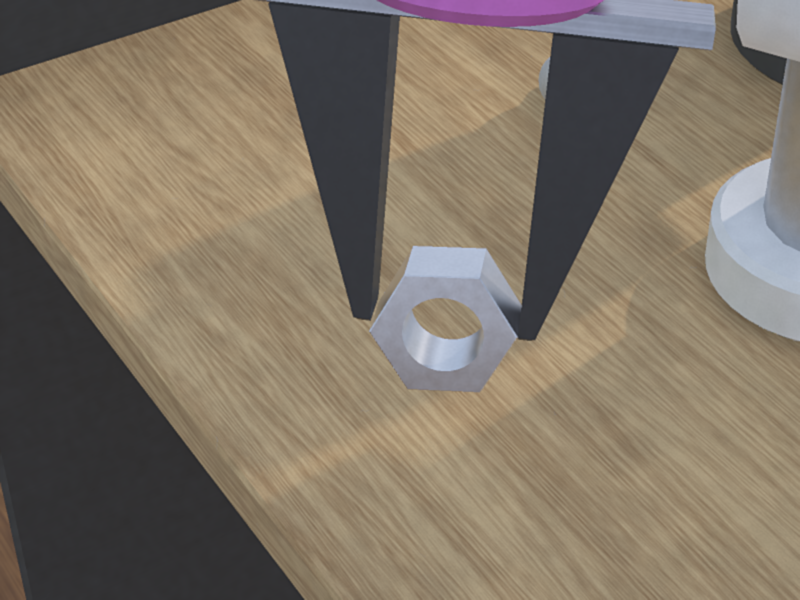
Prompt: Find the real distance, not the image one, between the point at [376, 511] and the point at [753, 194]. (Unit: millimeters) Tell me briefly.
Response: It comes to 260mm.

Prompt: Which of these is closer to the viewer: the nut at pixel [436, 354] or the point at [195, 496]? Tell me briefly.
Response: The nut at pixel [436, 354] is nearer the lens.

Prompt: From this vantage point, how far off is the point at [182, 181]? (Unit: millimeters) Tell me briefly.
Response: The point at [182, 181] sits about 927mm away.

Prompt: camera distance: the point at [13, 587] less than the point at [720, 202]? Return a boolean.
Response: False

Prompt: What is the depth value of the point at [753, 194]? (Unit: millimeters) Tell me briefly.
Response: Its depth is about 856mm.

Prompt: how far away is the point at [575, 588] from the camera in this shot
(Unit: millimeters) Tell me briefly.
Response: It's about 709mm away.

